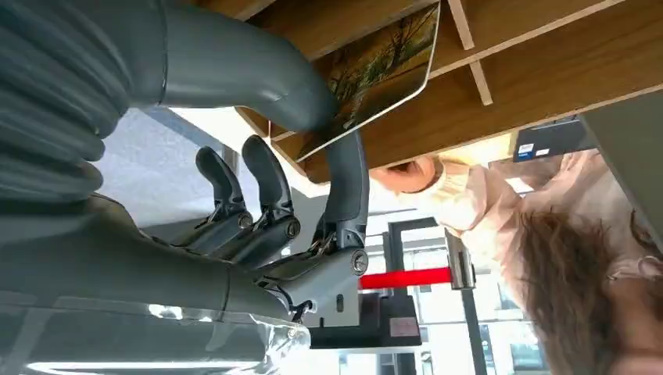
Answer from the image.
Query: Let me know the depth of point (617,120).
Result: The distance between the lens and point (617,120) is 189 mm.
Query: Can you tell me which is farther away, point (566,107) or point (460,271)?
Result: Seen from the camera, of point (566,107) and point (460,271) the further one is point (460,271).
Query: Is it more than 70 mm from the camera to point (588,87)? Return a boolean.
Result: true
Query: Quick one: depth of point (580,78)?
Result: The distance from the camera to point (580,78) comes out to 124 mm.
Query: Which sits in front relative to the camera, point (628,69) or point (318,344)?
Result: Depth-wise, of point (628,69) and point (318,344), the nearer is point (628,69).
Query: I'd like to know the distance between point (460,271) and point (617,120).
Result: Going straight from point (460,271) to point (617,120) covers 847 mm.
